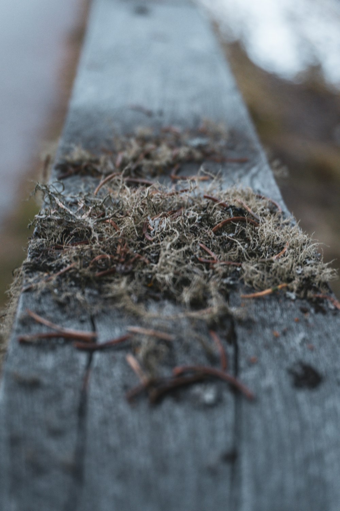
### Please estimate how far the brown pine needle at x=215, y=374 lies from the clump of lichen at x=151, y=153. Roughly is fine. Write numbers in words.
Five inches.

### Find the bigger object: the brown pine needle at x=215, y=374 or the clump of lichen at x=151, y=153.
The clump of lichen.

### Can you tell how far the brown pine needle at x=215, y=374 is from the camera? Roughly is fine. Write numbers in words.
Five inches.

